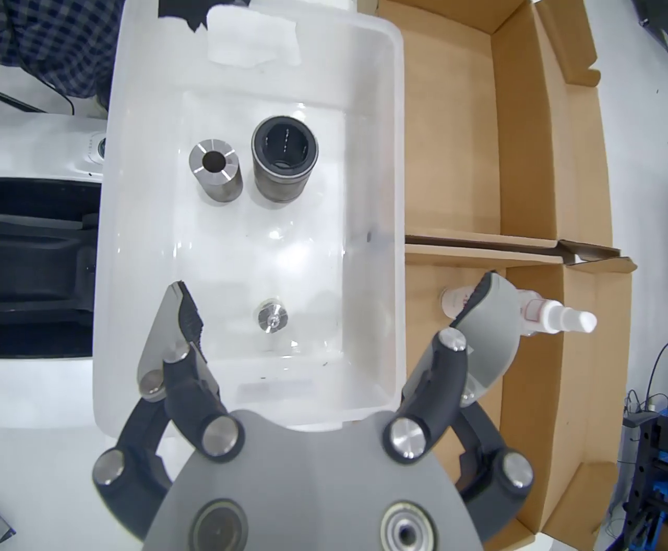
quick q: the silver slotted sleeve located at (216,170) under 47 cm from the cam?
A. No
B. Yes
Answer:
B
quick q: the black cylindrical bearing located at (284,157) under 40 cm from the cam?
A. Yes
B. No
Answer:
A
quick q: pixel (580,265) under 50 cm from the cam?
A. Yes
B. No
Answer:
A
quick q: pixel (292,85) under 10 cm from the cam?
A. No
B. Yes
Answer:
A
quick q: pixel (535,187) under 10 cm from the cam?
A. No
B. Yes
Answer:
A
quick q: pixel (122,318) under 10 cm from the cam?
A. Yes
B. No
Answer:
B
